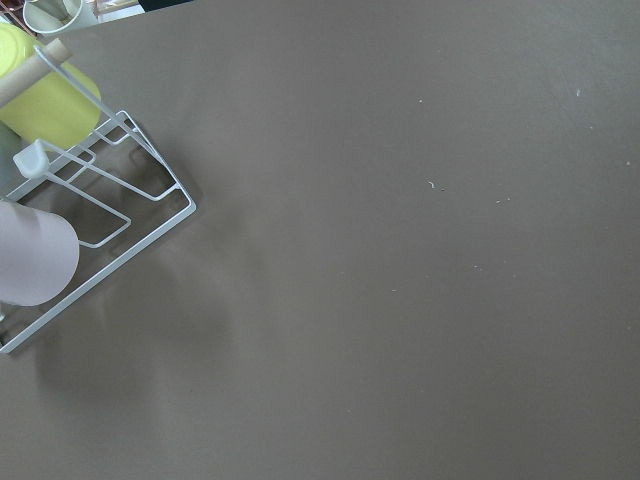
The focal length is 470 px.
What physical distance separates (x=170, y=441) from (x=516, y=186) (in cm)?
38.2

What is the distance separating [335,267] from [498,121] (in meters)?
0.208

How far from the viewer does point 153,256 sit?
0.445 m

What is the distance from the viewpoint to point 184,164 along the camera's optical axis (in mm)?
464

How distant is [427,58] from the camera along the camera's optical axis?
1.520 feet

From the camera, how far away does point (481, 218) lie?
1.380 feet

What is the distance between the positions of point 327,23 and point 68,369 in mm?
424

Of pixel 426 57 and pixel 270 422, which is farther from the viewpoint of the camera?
pixel 426 57

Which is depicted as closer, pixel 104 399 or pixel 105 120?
pixel 104 399

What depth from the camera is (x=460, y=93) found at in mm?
451

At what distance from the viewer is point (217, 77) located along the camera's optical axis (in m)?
0.483

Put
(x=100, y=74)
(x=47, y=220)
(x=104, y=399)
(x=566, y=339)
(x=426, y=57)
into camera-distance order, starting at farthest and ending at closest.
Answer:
(x=100, y=74)
(x=426, y=57)
(x=104, y=399)
(x=566, y=339)
(x=47, y=220)

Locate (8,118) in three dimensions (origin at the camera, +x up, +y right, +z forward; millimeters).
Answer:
(96, -241, 357)

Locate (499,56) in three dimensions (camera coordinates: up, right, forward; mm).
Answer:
(183, 175, 456)

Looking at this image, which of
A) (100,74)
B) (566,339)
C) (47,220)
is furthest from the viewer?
(100,74)

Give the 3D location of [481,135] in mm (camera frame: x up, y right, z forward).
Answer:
(101, 152, 439)

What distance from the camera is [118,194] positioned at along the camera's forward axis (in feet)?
1.515

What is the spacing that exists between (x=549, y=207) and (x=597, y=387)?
0.156 m

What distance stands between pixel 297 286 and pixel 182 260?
0.372ft

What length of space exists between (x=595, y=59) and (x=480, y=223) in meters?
0.200

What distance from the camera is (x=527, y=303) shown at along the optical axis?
400 millimetres

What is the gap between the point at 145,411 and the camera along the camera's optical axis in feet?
1.350

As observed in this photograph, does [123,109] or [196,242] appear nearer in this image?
[196,242]
